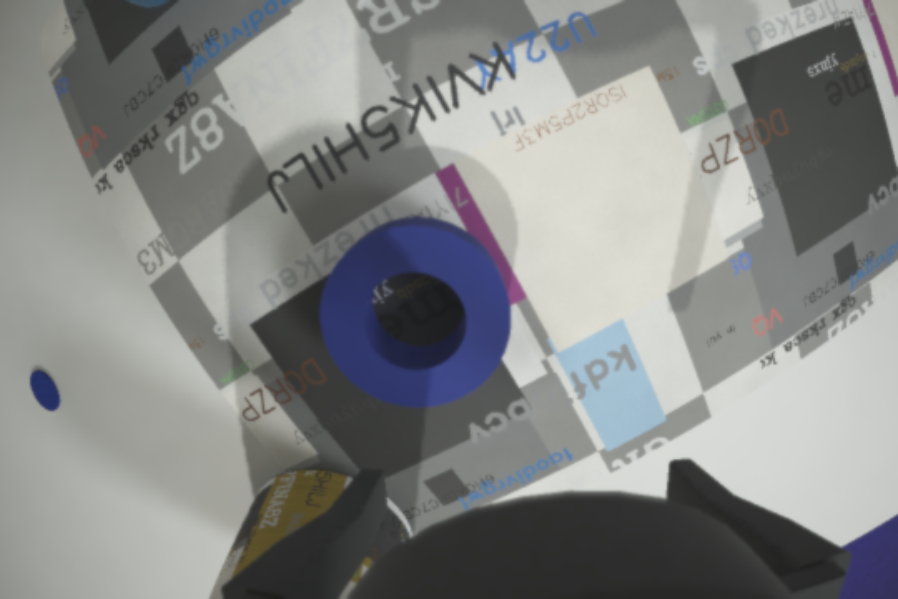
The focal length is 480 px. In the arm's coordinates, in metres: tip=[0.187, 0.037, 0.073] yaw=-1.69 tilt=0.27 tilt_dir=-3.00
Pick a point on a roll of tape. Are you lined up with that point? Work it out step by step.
Roll of tape: pixel (394, 358)
Going straight down, the gripper lands at: (515, 426)
Offset right in the image ≈ -0.041 m
Offset up in the image ≈ 0.037 m
Image right, in the arm's axes = (cos(yaw), sin(yaw)) = (cos(-1.69), sin(-1.69)) = (-0.119, -0.993)
Image up, in the arm's axes = (-sin(yaw), cos(yaw)) = (0.993, -0.119)
Move = offset right · image right + offset up · image up = -0.041 · (-0.119, -0.993) + 0.037 · (0.993, -0.119) = (0.042, 0.036) m
New position = tip + move = (0.187, 0.037) + (0.042, 0.036) = (0.229, 0.073) m
Length of the move = √(0.042² + 0.036²) = 0.055 m
Lined up (within 0.02 m)? 0.055 ≥ 0.02, so no
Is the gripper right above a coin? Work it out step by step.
Coin: pixel (45, 390)
Going straight down, the gripper lands at: (515, 426)
Offset right in the image ≈ -0.229 m
Offset up in the image ≈ 0.015 m
Image right, in the arm's axes = (cos(yaw), sin(yaw)) = (cos(-1.69), sin(-1.69)) = (-0.119, -0.993)
Image up, in the arm's axes = (-sin(yaw), cos(yaw)) = (0.993, -0.119)
Move = offset right · image right + offset up · image up = -0.229 · (-0.119, -0.993) + 0.015 · (0.993, -0.119) = (0.042, 0.226) m
New position = tip + move = (0.187, 0.037) + (0.042, 0.226) = (0.229, 0.263) m
Length of the move = √(0.042² + 0.226²) = 0.230 m
Lined up (within 0.02 m)? 0.230 ≥ 0.02, so no
